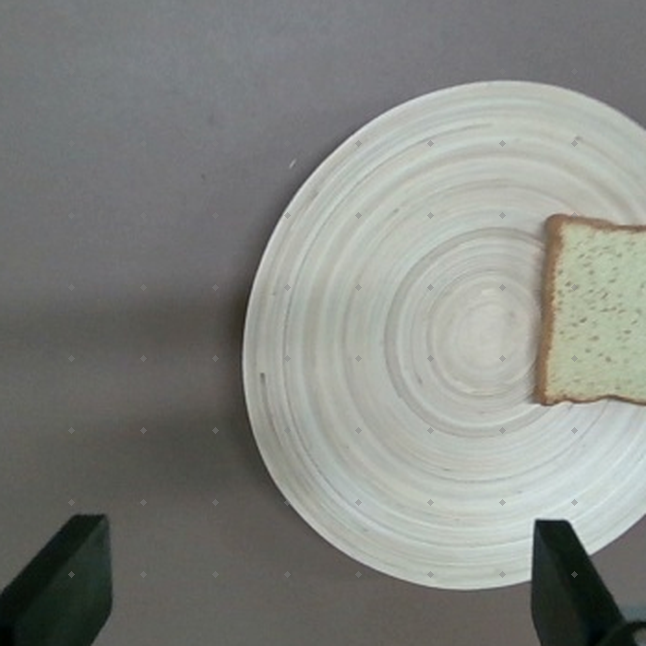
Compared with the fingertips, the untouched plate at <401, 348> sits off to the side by 0.029 m to the right.
